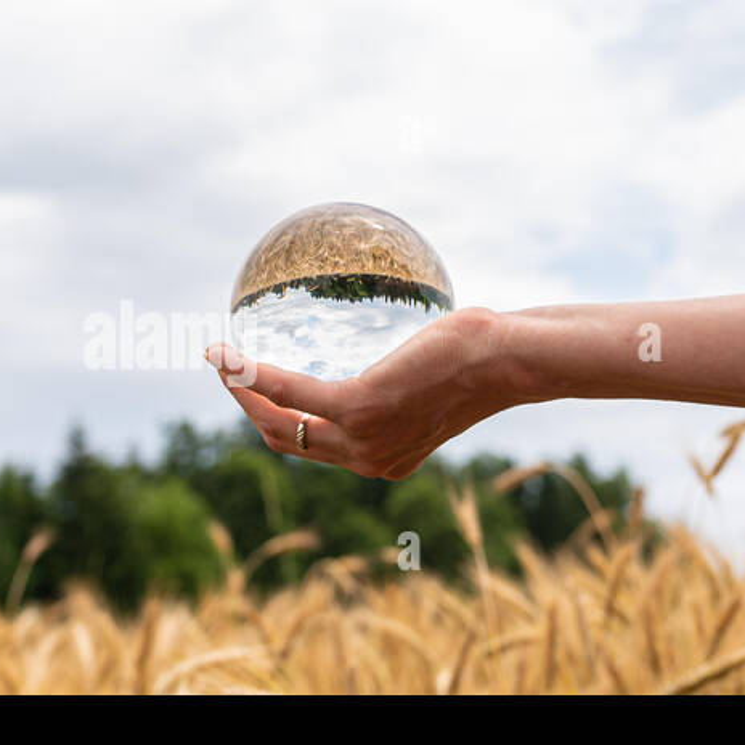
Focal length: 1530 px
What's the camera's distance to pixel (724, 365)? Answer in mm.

roughly 599 millimeters

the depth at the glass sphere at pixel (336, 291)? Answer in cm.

roughly 66.5 centimeters

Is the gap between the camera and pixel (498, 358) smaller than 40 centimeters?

no

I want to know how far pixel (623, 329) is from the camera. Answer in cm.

roughly 60.4 centimeters

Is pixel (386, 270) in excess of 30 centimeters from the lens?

yes

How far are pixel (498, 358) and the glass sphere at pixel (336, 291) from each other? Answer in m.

roughly 0.076 meters

